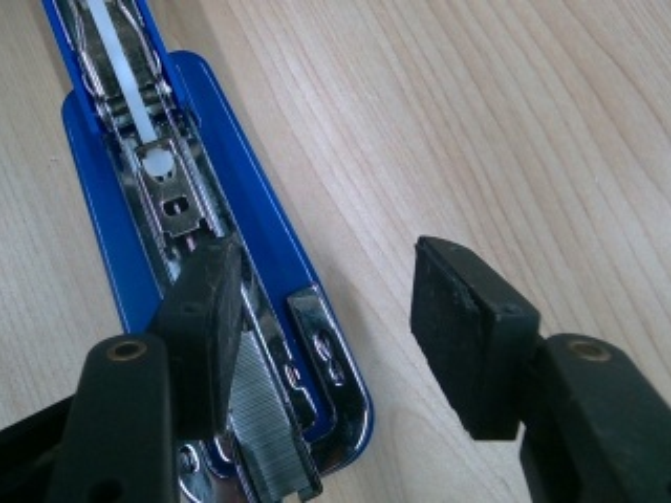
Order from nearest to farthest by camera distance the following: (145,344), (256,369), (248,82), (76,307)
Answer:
1. (145,344)
2. (256,369)
3. (76,307)
4. (248,82)

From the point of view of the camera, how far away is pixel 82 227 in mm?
134

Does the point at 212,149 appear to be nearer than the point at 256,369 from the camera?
No

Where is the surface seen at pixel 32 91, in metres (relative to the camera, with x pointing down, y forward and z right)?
(-0.053, 0.140, -0.099)

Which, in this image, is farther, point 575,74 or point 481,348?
point 575,74

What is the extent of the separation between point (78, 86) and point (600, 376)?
12.6 centimetres

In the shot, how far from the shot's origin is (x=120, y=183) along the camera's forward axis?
11.5 cm

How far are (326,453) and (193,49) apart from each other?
13.4 centimetres

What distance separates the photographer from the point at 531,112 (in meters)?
0.16

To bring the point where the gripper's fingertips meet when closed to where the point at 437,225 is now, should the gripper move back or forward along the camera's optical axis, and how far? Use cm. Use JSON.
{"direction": "forward", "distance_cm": 3.8}

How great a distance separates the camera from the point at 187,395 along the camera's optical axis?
0.231ft

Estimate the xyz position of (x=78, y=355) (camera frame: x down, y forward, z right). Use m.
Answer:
(0.031, 0.127, -0.076)

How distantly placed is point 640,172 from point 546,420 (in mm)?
130

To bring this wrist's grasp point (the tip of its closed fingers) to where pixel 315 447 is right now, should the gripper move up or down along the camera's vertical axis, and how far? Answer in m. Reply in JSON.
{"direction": "down", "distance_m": 0.044}

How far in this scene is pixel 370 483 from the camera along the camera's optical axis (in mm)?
133

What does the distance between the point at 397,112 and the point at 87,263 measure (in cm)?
11.1

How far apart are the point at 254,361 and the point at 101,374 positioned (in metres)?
0.04

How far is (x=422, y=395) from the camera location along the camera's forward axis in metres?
0.14

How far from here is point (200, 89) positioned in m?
0.14

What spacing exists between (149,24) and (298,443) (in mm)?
114

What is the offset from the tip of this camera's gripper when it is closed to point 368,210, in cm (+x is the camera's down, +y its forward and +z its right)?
(-2.0, 3.5, 1.2)

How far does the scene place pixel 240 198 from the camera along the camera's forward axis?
13.2 centimetres

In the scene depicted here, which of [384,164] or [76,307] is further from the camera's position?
[384,164]

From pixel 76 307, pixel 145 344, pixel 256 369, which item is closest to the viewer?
pixel 145 344

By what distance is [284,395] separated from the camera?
0.11 metres

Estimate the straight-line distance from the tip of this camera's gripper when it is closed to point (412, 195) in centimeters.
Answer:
5.3

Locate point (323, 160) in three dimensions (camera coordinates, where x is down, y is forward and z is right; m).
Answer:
(-0.030, 0.149, -0.004)
